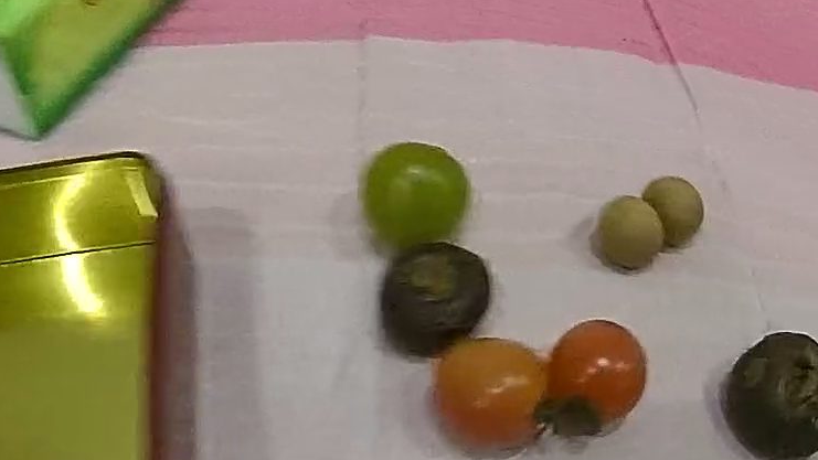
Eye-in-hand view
If the green tissue pack near (x=48, y=9) started tipping sideways toward the green fruit near (x=414, y=193), which side of the green tissue pack near (x=48, y=9), left or right as the camera sees it, would need a brace?
Answer: right
Is the statement that the green fruit near (x=414, y=193) outsizes the green tissue pack near (x=48, y=9) in real life untrue?
Answer: yes
On a slide of this picture viewed from its printed side, which way from the green tissue pack near (x=48, y=9) is the green fruit near (x=414, y=193), left or right?
Answer: right
Would the green fruit near (x=414, y=193) fit inside a box that only just holds the green tissue pack near (x=48, y=9)?
Answer: yes
Cropping away the upper part of the picture bit by bit, which of the green fruit near (x=414, y=193) or the green tissue pack near (x=48, y=9) is the last to remain?
Answer: the green fruit
Reading the image line by line, starting at the top like a page of text, which of the green fruit near (x=414, y=193) or the green tissue pack near (x=48, y=9) comes earlier?
Answer: the green tissue pack
